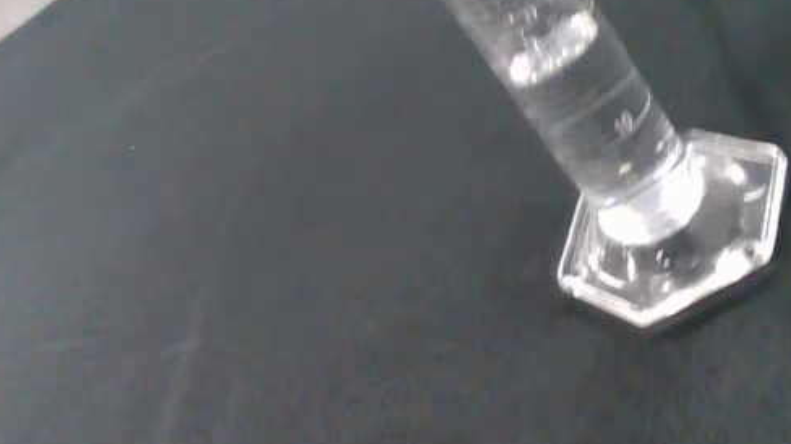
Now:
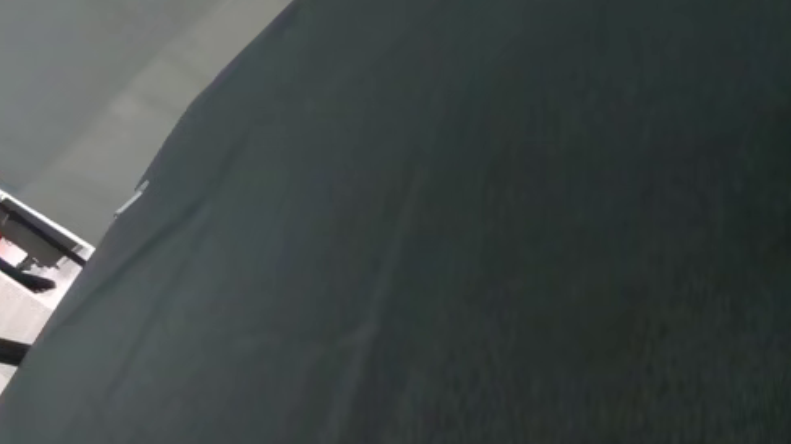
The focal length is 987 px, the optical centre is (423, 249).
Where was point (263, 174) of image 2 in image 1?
[53, 180]
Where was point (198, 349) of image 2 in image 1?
[2, 348]
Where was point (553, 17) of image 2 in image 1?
[344, 87]
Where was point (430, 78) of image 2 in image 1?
[230, 118]
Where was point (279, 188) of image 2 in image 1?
[74, 198]
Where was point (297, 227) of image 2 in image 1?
[102, 241]
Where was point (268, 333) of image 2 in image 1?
[83, 338]
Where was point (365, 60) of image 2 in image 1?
[158, 84]
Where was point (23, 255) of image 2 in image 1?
out of view
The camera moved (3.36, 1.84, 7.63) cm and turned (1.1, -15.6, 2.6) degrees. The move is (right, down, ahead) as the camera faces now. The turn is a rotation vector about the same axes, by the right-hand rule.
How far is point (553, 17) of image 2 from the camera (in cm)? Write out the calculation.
Same point in image 1: (344, 87)
Lens distortion: small
Without the rotation = (344, 87) rotated by (-1.1, 15.6, -2.6) degrees = (608, 102)
Shift in y = 102 - 17 = 85 px
Pixels from centre = 102 - 249 = -147 px
Depth = (focal length * move down - pixels from centre * move ahead) / shift = (987 * 1.84 - (-147) * 7.63) / 85 = (1816.08 - (-1121.61)) / 85 = 2937.69 / 85 = 34.6 cm
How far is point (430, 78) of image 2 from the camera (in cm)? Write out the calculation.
Same point in image 1: (230, 118)
Lens distortion: small
Without the rotation = (230, 118) rotated by (-1.1, 15.6, -2.6) degrees = (496, 142)
Shift in x = 496 - 430 = 66 px
Pixels from centre = 496 - 423 = 73 px
Depth = (focal length * move right - pixels from centre * move ahead) / shift = (987 * 3.36 - 73 * 7.63) / 66 = (3316.32 - 556.99) / 66 = 2759.33 / 66 = 41.8 cm
